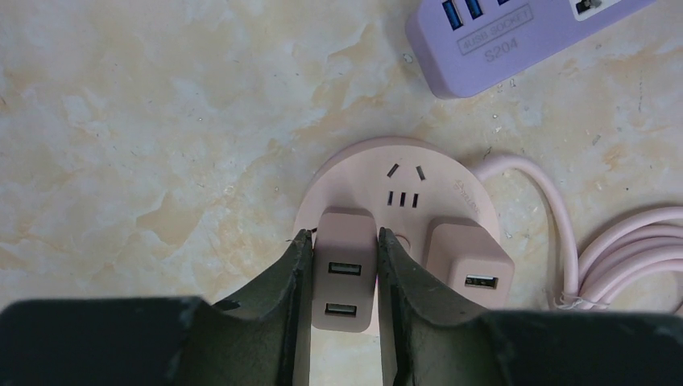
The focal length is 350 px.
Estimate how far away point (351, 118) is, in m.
0.192
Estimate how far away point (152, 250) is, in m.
0.214
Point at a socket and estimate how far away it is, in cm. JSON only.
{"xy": [478, 39], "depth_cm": 15.2}
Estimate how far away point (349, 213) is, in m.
0.159
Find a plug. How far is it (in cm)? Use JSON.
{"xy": [468, 259], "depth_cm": 13.3}
